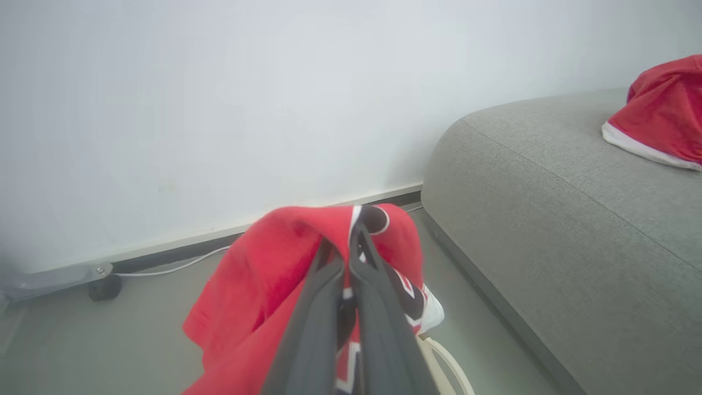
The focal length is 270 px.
The point at (x=111, y=36) vs the point at (x=82, y=197), which is nearer the lens?
Answer:
The point at (x=111, y=36).
The point at (x=616, y=238) or the point at (x=106, y=276), farther from camera?
Answer:
The point at (x=106, y=276), it's more distant.
Estimate the camera's range to the point at (x=560, y=66). Report lengths in cm.
Answer:
74.8 centimetres or so.
How far is the point at (x=228, y=119) from where the picture was taken in cm?
Answer:
Roughly 54.3 centimetres.
Can you tell how far the point at (x=123, y=58) is from the camera in cm?
Answer:
Maybe 41.9 centimetres.
